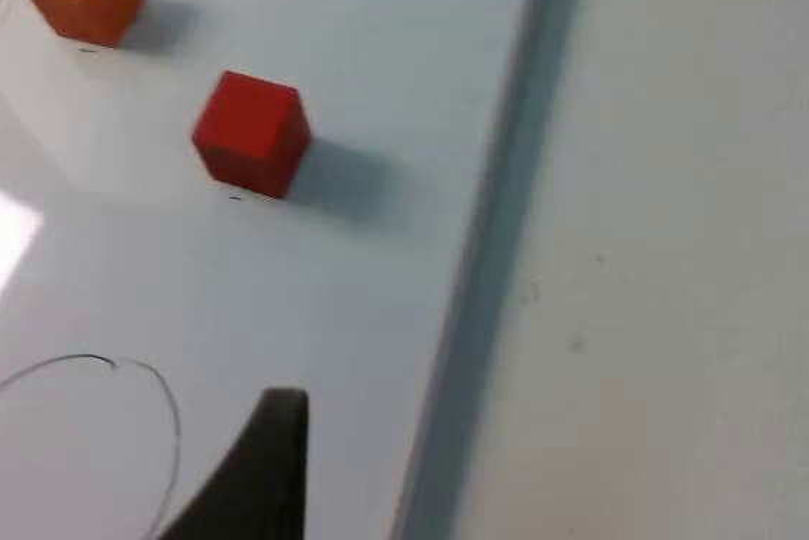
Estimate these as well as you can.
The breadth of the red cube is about 0.068 metres.
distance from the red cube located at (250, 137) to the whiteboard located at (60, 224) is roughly 0.146 metres
